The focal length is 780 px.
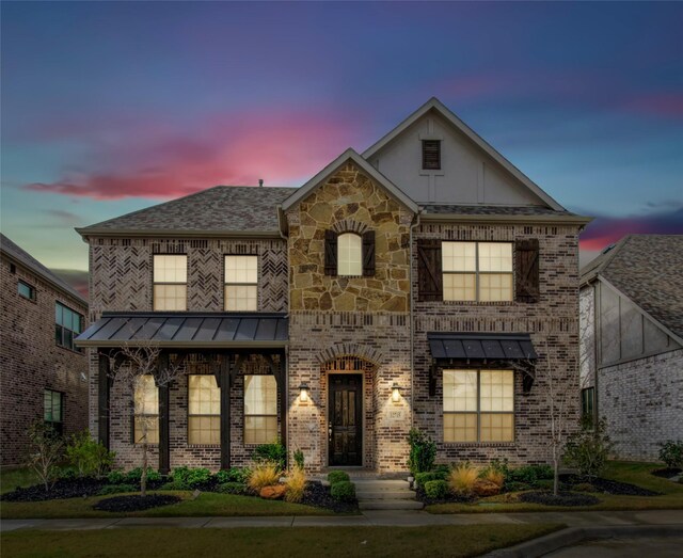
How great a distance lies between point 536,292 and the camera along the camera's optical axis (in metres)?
22.0

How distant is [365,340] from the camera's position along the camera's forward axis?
826 inches

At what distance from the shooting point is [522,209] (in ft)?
76.3

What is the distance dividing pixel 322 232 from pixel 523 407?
7.44m

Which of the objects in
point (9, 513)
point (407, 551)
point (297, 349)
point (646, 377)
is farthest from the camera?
point (646, 377)

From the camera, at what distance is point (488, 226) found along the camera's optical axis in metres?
22.2

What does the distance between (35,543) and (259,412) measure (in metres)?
9.54

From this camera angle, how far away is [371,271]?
21.1 m

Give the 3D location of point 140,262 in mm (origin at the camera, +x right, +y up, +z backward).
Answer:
(-5861, 466, -22609)

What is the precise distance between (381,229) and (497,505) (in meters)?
7.97

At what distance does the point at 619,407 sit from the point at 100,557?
840 inches

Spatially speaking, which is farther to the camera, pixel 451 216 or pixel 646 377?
pixel 646 377

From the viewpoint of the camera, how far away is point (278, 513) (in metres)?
16.2

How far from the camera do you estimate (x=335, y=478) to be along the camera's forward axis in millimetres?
18547

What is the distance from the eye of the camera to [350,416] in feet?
72.8

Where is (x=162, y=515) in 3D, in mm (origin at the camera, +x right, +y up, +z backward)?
(-3660, -4851, -15891)

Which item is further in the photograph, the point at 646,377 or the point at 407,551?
the point at 646,377

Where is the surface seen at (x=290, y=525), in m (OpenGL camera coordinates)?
(-0.96, -4.66, -14.68)

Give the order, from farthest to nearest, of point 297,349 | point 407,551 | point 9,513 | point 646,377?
point 646,377, point 297,349, point 9,513, point 407,551

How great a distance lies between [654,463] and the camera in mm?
24938

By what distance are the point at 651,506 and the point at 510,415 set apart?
17.3ft

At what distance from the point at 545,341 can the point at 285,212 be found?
818 centimetres

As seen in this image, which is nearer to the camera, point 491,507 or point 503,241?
point 491,507
